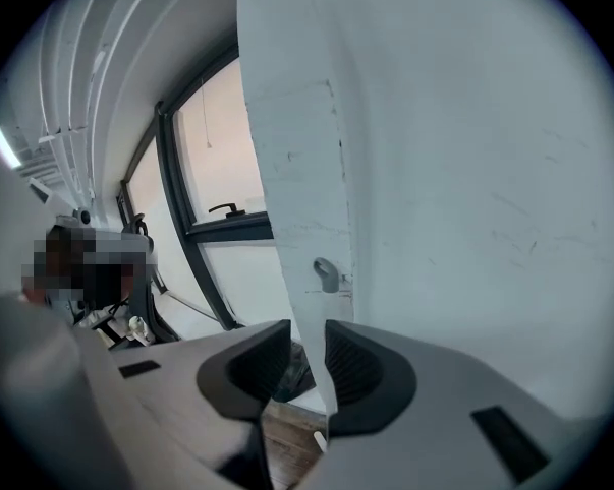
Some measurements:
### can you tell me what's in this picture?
a wide-angle view from a gripper with two dark-tipped fingers facing a scuffed white wall with a small grey hook on it, with dark-framed windows and a pixelated area off to the left.

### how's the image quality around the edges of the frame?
dark corners with fisheye distortion

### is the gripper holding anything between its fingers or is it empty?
it looks empty

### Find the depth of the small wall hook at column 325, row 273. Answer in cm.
20.5 cm

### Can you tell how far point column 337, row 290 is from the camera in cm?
20.9 cm

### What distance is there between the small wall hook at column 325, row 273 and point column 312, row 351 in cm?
20.9 cm

